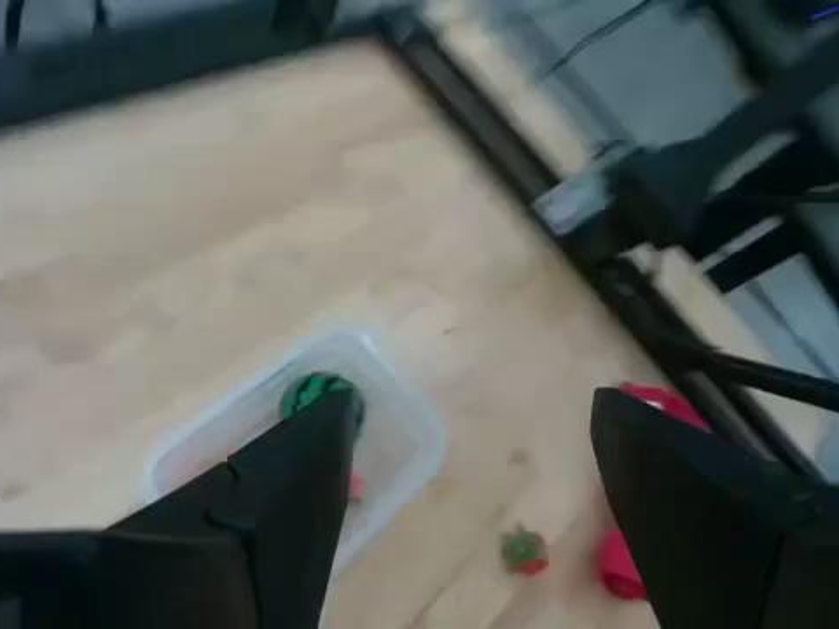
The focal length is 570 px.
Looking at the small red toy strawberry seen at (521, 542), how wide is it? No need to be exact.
4 centimetres

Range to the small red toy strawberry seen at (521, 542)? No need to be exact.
45 centimetres

